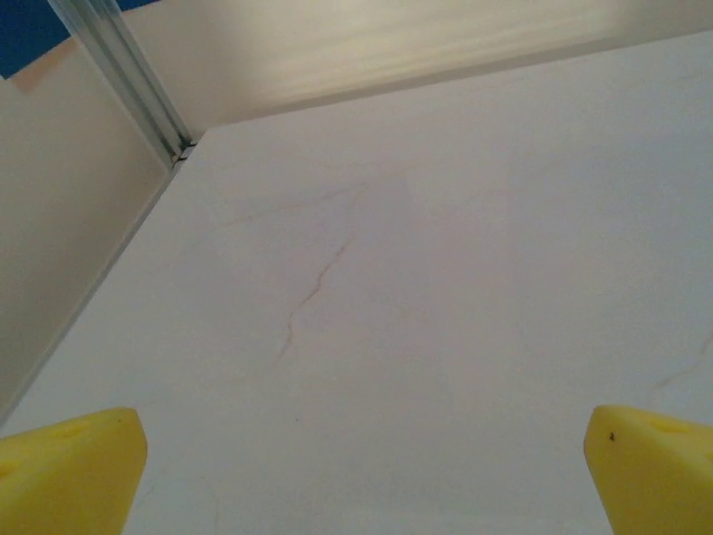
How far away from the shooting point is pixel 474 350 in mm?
221

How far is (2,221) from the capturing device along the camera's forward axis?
1.158 feet

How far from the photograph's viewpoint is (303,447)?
0.21 m

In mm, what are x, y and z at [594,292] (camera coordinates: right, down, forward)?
(123, 13, 225)

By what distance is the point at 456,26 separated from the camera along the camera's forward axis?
41.5 cm

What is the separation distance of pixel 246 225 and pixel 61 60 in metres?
0.27

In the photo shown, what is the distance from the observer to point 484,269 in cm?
25.6

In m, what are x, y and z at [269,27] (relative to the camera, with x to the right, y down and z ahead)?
(-0.089, -0.242, 0.440)

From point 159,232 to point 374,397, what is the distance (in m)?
0.26

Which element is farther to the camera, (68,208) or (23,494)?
(68,208)

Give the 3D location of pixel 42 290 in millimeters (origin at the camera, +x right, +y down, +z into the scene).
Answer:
(-275, 21, 379)

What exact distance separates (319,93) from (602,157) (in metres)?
0.30

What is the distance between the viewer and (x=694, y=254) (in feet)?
0.74

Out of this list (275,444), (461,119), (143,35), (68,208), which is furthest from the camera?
(143,35)

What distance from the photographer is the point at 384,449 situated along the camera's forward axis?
0.20 metres

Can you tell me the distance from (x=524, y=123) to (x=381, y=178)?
122 millimetres

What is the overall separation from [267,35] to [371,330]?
35.1 cm

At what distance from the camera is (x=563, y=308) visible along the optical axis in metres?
0.22

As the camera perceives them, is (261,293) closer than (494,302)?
No

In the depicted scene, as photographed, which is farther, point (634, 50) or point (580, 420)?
point (634, 50)

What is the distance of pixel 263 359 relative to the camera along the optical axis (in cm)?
25.3

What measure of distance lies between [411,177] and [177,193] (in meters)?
0.23

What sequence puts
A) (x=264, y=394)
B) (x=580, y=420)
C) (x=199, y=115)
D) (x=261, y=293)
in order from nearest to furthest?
(x=580, y=420) → (x=264, y=394) → (x=261, y=293) → (x=199, y=115)
